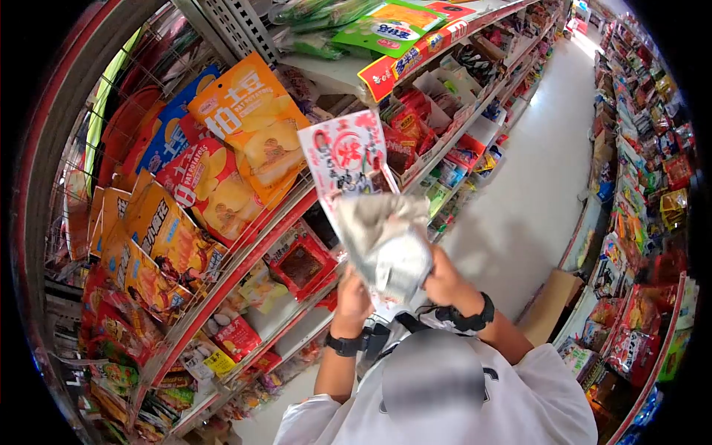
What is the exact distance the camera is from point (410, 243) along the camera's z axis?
26.4 cm

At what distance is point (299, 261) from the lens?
0.640m

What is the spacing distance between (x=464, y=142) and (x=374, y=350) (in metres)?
0.965

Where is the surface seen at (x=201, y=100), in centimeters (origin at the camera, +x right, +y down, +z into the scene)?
(-24.8, -20.3, 25.9)

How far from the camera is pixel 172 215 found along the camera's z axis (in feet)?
0.943

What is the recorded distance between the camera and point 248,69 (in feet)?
0.902

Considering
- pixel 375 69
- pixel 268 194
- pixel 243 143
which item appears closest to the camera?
pixel 375 69

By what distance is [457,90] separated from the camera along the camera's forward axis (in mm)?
655

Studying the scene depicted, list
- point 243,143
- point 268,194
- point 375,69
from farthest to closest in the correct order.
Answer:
point 268,194
point 243,143
point 375,69

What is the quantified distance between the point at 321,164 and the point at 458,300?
0.256 m

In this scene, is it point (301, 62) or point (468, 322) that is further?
point (301, 62)

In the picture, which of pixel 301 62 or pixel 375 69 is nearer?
pixel 375 69

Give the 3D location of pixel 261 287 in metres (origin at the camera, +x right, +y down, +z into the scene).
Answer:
(-0.278, 0.172, 0.611)

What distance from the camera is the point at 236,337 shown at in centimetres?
59.1

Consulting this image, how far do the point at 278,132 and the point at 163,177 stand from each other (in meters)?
0.230

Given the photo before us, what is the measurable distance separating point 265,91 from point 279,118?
0.192ft

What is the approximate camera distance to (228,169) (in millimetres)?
314

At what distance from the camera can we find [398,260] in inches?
10.17

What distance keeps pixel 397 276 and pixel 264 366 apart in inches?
38.77

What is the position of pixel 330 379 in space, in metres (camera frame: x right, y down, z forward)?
(-0.046, 0.256, 0.325)

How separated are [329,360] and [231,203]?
0.296 metres

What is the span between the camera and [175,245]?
0.294 m

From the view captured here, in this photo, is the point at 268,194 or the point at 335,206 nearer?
the point at 335,206
